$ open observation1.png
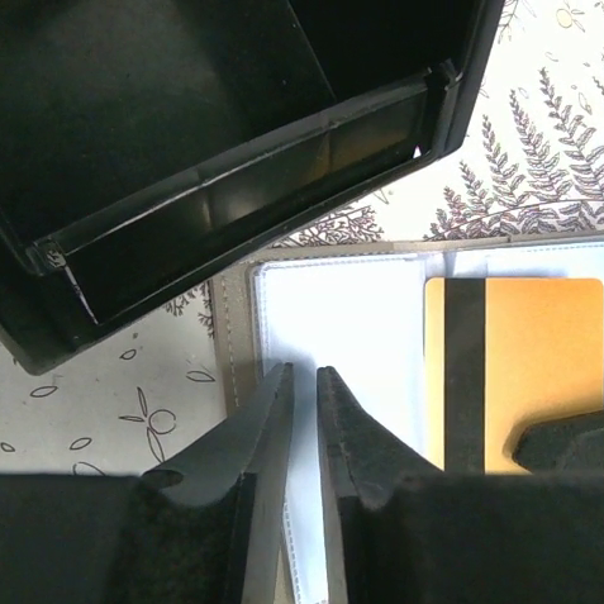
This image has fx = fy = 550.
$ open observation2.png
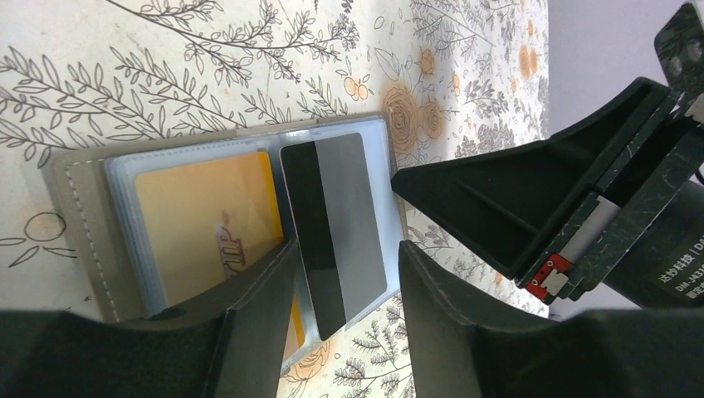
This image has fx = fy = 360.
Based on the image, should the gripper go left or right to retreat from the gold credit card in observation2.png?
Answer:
Right.
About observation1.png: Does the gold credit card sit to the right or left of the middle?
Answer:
Right.
